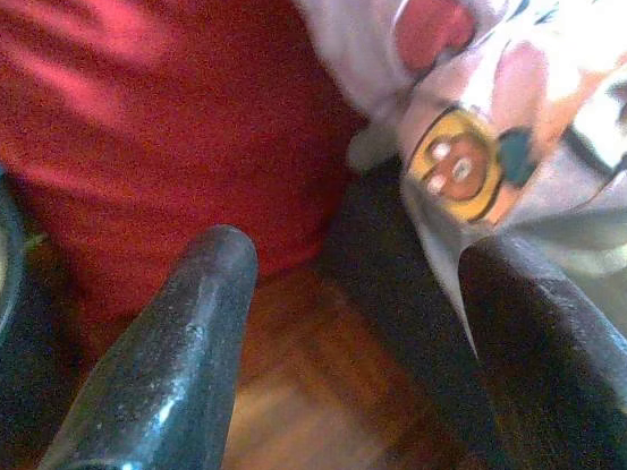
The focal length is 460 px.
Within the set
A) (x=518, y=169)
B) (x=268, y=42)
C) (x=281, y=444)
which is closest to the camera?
(x=518, y=169)

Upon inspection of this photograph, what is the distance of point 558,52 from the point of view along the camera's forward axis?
296 millimetres

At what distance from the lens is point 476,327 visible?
0.320 ft

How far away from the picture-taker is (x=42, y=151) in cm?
36.1

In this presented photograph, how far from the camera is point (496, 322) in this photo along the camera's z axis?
0.285ft

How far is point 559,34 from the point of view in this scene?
30.6 cm

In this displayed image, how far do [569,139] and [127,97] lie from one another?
11.91 inches

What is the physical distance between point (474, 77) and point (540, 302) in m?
0.279

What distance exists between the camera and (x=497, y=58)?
1.021 feet

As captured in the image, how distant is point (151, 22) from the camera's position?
303mm

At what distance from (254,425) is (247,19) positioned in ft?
1.528

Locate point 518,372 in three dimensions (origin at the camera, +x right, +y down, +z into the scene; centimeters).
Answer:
(3.5, 2.3, 7.6)

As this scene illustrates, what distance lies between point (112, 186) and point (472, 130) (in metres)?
0.306

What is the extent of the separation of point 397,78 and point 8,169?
32.3 centimetres

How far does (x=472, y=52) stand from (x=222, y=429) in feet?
1.052

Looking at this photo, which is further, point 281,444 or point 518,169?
point 281,444

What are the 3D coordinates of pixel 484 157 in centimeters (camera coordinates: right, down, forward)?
(11.6, -5.2, 30.4)

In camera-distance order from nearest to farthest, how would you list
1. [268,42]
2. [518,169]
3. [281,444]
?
1. [518,169]
2. [268,42]
3. [281,444]

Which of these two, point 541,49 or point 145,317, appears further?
point 541,49

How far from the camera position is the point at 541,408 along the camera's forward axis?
0.068m

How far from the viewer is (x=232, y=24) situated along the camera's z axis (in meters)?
0.333

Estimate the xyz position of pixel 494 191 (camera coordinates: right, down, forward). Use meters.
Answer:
(0.120, -0.029, 0.298)
